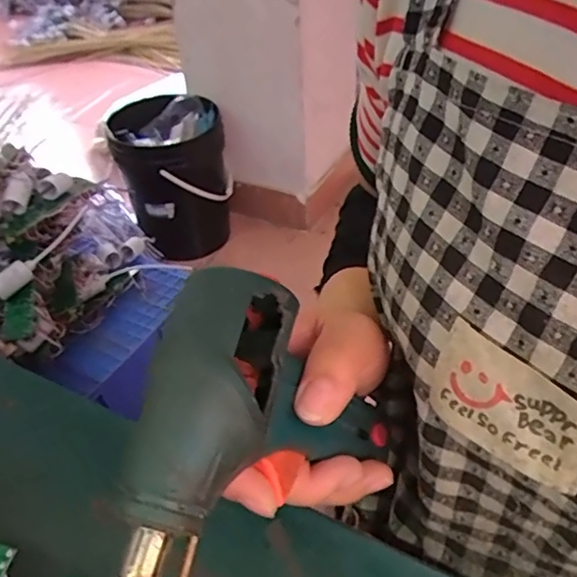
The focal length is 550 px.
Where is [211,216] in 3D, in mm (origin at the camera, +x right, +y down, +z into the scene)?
(-239, -222, 1718)

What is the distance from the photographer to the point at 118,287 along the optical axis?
826 millimetres

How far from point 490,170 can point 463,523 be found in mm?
155

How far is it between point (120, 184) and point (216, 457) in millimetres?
1676

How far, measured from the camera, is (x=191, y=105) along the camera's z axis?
1.630m

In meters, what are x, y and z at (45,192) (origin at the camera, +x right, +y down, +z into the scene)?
(-0.331, -0.131, 0.755)

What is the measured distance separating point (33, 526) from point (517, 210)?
24.7cm

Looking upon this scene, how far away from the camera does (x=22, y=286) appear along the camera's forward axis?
677 mm

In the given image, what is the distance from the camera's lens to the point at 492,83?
190 mm

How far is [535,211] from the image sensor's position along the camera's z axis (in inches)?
7.18

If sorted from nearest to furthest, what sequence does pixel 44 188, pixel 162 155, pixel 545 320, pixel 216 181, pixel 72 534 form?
1. pixel 545 320
2. pixel 72 534
3. pixel 44 188
4. pixel 162 155
5. pixel 216 181

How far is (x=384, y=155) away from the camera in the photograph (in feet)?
0.845

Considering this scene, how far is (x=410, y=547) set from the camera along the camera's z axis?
298 mm

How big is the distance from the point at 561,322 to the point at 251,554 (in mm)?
159

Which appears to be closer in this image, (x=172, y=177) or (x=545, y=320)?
(x=545, y=320)

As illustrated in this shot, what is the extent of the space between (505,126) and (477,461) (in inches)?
4.99

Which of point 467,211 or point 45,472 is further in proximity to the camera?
point 45,472

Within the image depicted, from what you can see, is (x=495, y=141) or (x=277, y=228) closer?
(x=495, y=141)

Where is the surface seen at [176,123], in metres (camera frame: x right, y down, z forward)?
(-0.329, -0.486, 1.630)

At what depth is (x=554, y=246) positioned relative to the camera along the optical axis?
17.9 cm

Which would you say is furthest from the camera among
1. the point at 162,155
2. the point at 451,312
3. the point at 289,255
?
the point at 289,255

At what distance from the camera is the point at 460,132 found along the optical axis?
0.669 ft
